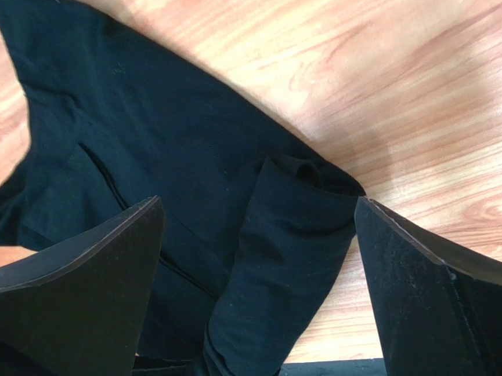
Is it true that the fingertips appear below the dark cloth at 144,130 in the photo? Yes.
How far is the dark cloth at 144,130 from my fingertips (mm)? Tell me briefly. The dark cloth at 144,130 lies roughly 158 millimetres from the fingertips.
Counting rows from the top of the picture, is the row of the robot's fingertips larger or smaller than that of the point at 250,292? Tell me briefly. The row number is smaller for the robot's fingertips.
